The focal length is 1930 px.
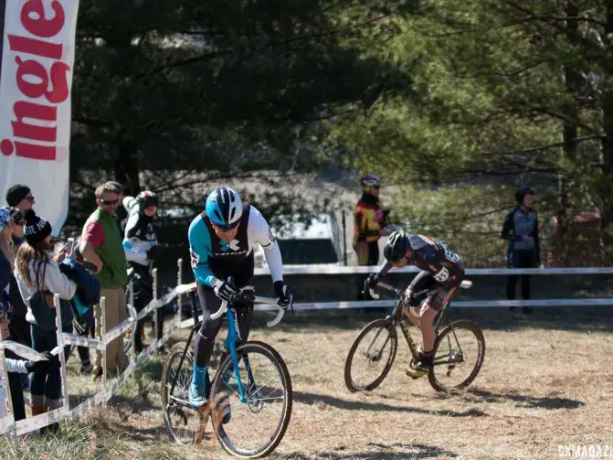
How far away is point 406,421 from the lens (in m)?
15.9

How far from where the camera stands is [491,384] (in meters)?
19.2

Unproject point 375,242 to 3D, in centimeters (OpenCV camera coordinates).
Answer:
(101, 19, 2811)

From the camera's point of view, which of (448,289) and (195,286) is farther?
(448,289)

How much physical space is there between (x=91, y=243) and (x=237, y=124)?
12.5 m

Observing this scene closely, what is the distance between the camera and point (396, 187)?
113ft

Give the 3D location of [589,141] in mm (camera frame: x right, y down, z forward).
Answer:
(4903, -1534, 33394)

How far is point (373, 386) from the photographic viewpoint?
18.4 metres

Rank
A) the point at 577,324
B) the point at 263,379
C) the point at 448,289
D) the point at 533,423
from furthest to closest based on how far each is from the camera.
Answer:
the point at 577,324
the point at 448,289
the point at 533,423
the point at 263,379

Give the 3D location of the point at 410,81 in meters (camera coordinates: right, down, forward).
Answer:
(1.64, -2.33, 30.43)

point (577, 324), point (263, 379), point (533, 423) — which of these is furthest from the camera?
point (577, 324)

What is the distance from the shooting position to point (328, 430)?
49.7 ft

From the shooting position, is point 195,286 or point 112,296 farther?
point 112,296

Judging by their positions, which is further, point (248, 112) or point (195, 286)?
point (248, 112)

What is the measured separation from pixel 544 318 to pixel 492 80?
14.4 ft

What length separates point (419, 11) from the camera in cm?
3126

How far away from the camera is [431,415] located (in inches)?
643

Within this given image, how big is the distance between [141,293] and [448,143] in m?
10.7

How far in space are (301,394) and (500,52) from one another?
13.1m

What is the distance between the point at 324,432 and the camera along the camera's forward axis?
15015 millimetres

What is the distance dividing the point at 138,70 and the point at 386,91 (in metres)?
4.13

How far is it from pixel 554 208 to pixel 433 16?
429cm

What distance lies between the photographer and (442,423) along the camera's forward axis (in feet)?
51.2
